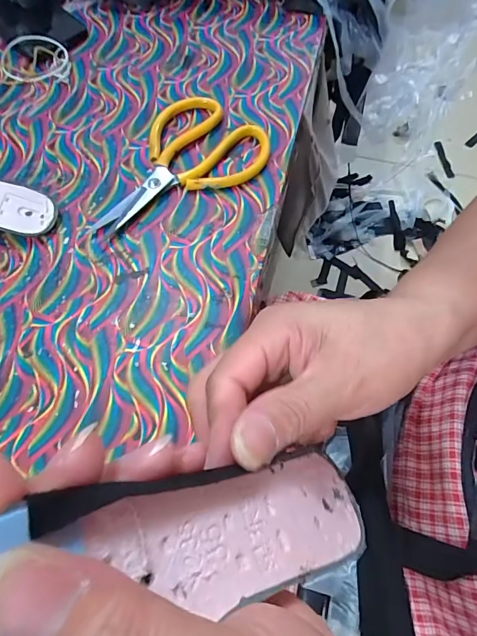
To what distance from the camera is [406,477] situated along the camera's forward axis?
30.7 centimetres

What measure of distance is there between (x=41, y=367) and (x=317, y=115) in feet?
1.62

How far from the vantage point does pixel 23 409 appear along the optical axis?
0.976ft

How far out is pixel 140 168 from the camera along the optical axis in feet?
1.28

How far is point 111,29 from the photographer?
47.1cm

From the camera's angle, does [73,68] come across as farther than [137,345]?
Yes

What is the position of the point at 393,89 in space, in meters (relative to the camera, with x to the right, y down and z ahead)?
(0.542, -0.801, 1.373)

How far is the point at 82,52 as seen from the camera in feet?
1.49

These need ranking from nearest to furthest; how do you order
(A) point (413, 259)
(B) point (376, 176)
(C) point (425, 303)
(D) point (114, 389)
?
(C) point (425, 303)
(D) point (114, 389)
(A) point (413, 259)
(B) point (376, 176)

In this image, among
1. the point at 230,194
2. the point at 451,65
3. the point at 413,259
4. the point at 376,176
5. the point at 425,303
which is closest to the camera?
the point at 425,303

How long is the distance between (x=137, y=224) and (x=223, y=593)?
30.7cm

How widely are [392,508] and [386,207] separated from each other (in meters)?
1.06

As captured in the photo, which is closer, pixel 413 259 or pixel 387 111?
pixel 413 259

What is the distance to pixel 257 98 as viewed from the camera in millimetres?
427

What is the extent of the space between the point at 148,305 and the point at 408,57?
1.62m

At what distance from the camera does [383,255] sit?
114.2 centimetres

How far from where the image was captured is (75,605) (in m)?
0.09

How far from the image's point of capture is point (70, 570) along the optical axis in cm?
8.8

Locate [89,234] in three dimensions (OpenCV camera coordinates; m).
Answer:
(-0.134, -0.075, 0.358)

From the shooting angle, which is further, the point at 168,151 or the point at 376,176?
the point at 376,176

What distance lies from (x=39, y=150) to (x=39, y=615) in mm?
420

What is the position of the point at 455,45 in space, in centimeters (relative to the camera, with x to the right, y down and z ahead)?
(83.0, -104.4, 149.2)

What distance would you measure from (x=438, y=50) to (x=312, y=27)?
1.39 m
